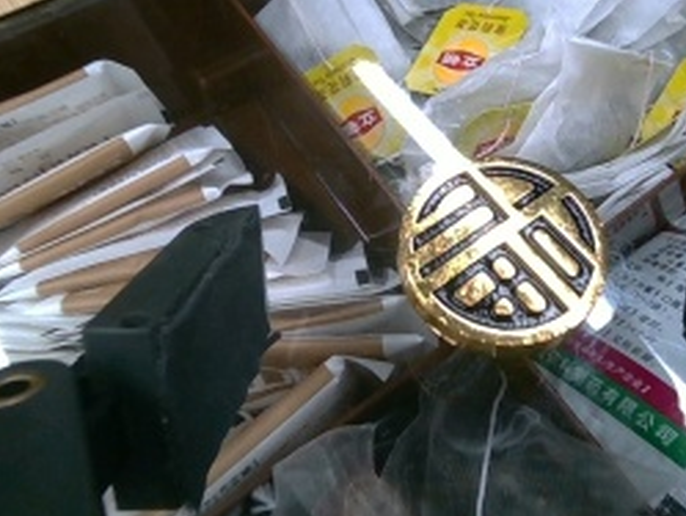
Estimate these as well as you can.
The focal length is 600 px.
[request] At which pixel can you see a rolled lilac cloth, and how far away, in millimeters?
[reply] not in view
